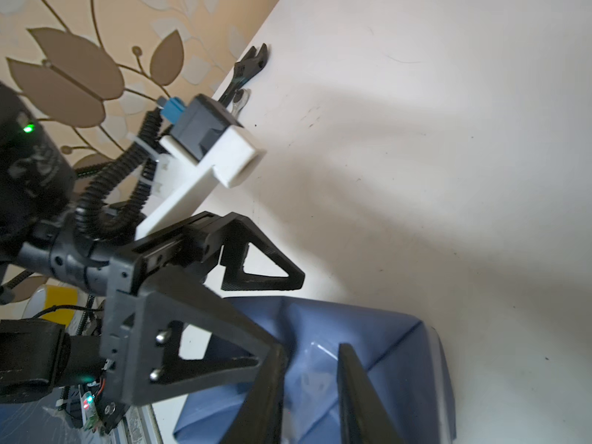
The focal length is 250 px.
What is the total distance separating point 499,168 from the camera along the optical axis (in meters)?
0.225

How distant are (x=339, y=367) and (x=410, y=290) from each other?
0.173 metres

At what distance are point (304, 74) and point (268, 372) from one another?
1.489 feet

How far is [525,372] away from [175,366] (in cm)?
23.9

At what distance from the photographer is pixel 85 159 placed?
557mm

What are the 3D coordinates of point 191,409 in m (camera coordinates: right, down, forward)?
(-0.055, 0.094, 0.138)

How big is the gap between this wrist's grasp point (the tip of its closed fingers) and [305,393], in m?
0.037

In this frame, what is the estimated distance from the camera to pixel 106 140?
22.18 inches

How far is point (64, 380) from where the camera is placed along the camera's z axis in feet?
1.211

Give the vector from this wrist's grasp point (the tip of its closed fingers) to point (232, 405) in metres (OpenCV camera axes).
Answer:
(-0.037, 0.039, 0.035)

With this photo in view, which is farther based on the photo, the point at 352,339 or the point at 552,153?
the point at 552,153

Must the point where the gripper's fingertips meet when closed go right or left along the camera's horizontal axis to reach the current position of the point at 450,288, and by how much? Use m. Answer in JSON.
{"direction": "right", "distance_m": 0.135}

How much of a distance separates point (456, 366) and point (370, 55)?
384mm

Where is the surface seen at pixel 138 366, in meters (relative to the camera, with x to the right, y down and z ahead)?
(-0.077, 0.066, 0.129)

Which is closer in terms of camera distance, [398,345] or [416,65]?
[398,345]

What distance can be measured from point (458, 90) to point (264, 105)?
31.4 centimetres

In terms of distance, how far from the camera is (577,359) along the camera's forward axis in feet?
0.533

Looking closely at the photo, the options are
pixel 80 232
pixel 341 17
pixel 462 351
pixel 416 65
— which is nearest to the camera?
pixel 80 232

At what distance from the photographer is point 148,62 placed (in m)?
0.541

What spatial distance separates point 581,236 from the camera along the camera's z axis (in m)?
0.180

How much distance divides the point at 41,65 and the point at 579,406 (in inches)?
31.33

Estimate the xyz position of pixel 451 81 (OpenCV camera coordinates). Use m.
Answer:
(0.186, -0.157, 0.280)

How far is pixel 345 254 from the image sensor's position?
0.917ft

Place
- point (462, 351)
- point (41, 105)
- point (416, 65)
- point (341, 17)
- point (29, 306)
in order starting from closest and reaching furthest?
point (462, 351) < point (416, 65) < point (341, 17) < point (41, 105) < point (29, 306)

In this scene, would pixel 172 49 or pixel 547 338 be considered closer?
pixel 547 338

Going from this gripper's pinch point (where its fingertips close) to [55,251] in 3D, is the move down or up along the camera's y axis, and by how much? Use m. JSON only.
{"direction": "up", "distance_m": 0.032}

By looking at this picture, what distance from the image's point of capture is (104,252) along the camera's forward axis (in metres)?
0.162
